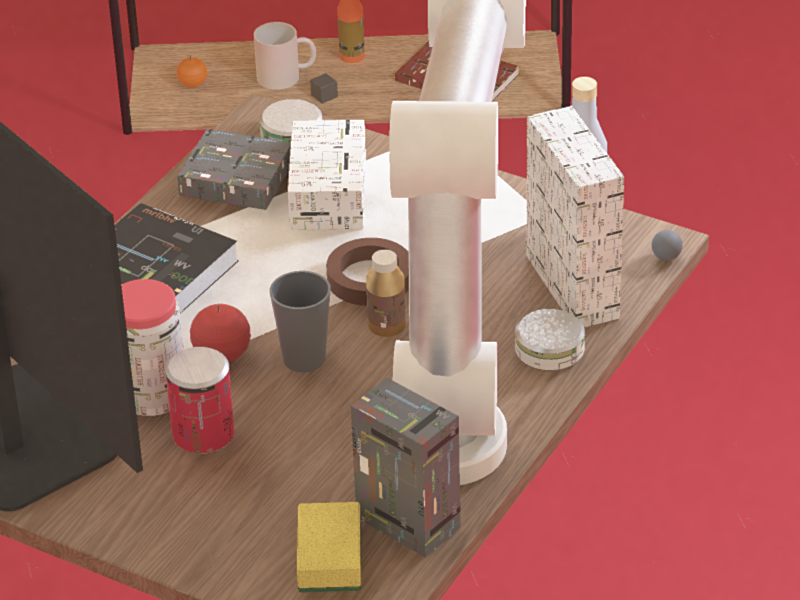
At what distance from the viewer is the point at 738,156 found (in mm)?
5179

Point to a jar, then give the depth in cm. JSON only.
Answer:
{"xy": [151, 341], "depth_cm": 318.0}

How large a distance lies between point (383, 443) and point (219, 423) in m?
0.265

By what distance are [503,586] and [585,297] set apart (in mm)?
1066

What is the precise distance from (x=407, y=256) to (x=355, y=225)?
11.5 cm

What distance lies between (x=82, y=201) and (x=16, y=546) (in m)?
1.723

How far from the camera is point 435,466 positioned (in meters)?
2.993

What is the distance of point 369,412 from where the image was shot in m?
2.995

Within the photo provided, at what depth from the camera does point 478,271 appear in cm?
306.8

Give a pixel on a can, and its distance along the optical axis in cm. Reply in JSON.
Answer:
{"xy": [200, 400], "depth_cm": 314.7}

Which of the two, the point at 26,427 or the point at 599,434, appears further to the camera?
the point at 599,434

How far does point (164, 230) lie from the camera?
3490 millimetres

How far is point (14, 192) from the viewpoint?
2.911 m

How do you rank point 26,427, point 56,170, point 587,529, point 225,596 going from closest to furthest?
point 56,170, point 225,596, point 26,427, point 587,529

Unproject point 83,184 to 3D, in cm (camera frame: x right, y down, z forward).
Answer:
(-60.3, -22.0, 516.5)

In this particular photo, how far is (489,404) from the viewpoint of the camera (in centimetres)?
308.9

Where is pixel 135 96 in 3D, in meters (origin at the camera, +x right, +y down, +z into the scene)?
(-0.524, -0.403, 5.377)

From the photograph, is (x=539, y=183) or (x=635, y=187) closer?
(x=539, y=183)

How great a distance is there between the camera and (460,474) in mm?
3135
